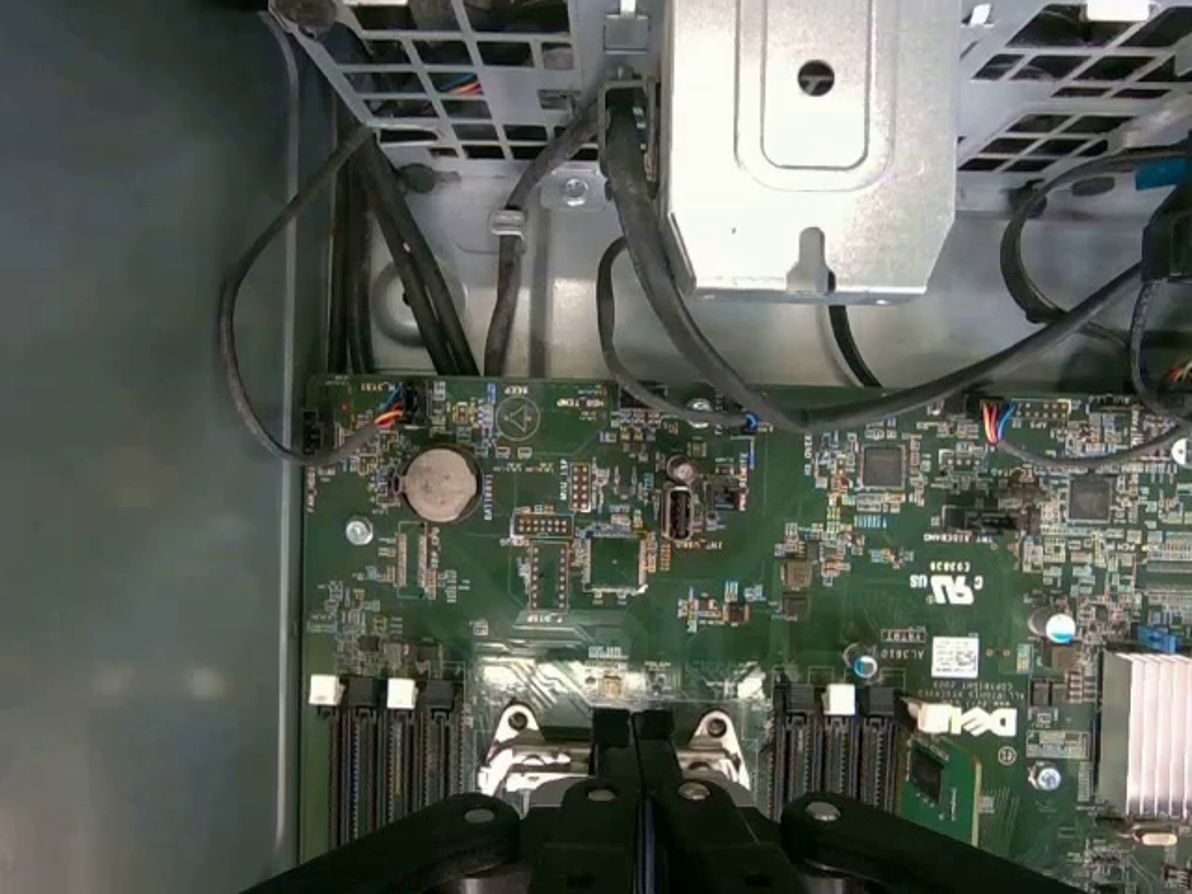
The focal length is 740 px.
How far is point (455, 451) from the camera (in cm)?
20.2
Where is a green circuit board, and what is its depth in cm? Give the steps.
Location: (636, 557)
Edges: (304, 612), (1179, 650)
Apparent size = √((1179 - 304)² + (650 - 612)²) = 876 px
Real size ≈ 23.9 cm
Distance = focal length · real size / apparent size = 740 · 23.9 / 876 = 20.2 cm
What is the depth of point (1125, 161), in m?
0.187
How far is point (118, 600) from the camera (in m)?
0.134
